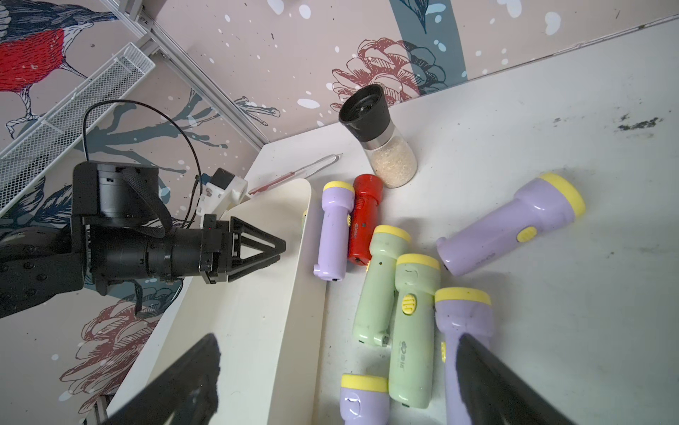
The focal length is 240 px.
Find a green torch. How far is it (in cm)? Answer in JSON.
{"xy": [418, 269], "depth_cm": 23.6}
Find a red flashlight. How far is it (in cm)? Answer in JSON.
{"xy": [366, 183], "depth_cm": 34.7}
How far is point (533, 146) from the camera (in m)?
0.280
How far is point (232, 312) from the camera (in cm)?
42.6
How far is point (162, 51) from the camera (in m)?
0.604
